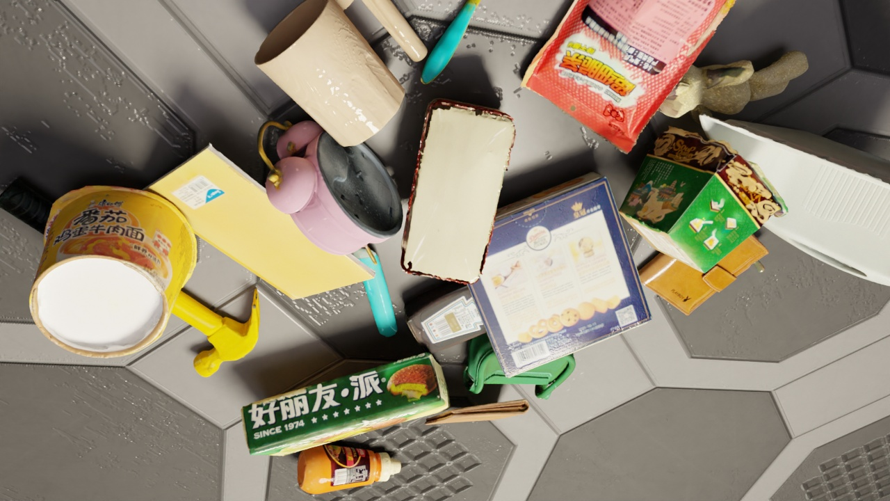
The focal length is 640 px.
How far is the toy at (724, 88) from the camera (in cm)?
63.4
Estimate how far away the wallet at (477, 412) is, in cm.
86.5
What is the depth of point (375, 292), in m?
0.750
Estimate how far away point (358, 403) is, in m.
0.768
